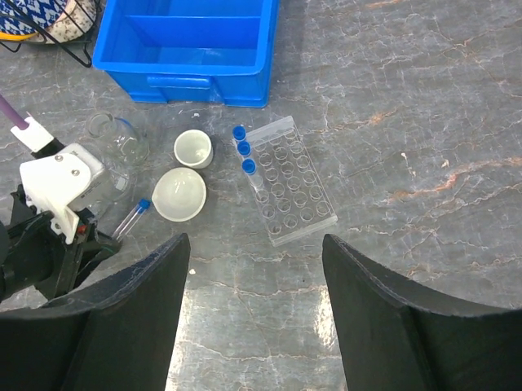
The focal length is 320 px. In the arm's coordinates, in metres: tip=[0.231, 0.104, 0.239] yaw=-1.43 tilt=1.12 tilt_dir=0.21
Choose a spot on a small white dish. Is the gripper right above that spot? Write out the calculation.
Small white dish: at (180, 191)
Where the gripper would land: (284, 262)
Error right in the picture ~ -0.121 m
Error up in the picture ~ 0.085 m
Picture right, in the arm's axes = (cos(yaw), sin(yaw)) = (cos(-1.43), sin(-1.43)) = (0.140, -0.990)
Picture up, in the arm's axes = (-sin(yaw), cos(yaw)) = (0.990, 0.140)
Move = error right * picture right + error up * picture up = -0.121 * (0.140, -0.990) + 0.085 * (0.990, 0.140) = (0.067, 0.132) m
New position = tip + move = (0.231, 0.104) + (0.067, 0.132) = (0.298, 0.236) m
Distance to move = sqrt(0.067**2 + 0.132**2) = 0.148 m
Lined up (within 0.02 m)? 0.148 >= 0.02, so no
